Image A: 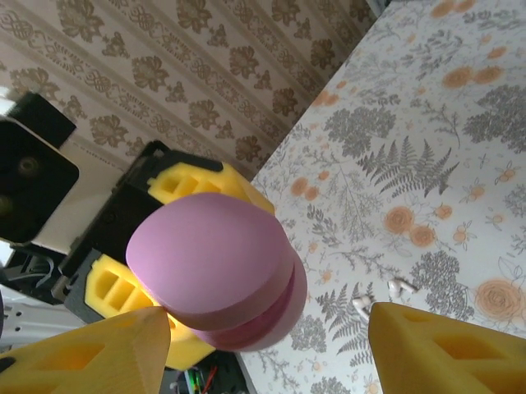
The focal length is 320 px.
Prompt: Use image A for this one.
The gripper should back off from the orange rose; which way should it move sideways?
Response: left

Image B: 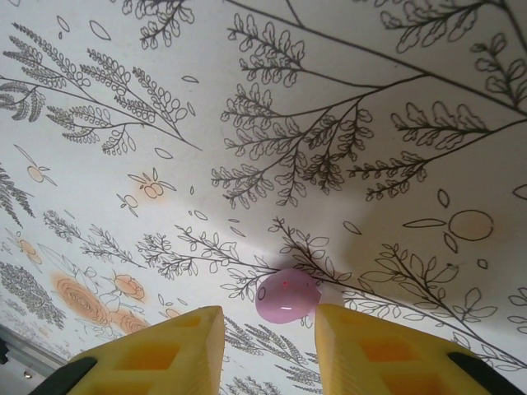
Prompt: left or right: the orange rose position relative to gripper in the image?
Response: left

